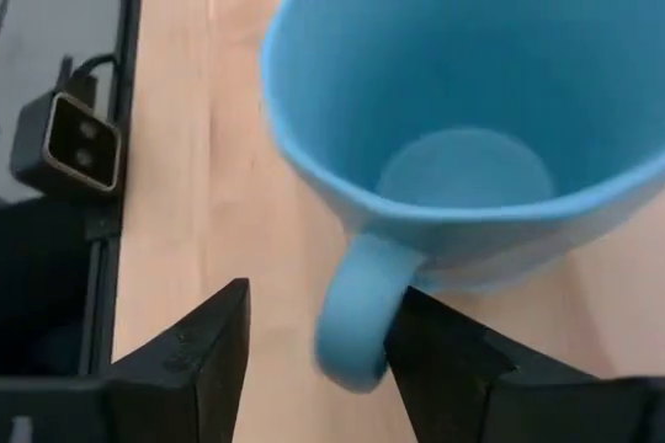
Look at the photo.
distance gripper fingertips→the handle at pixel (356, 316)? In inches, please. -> 1.4 inches.
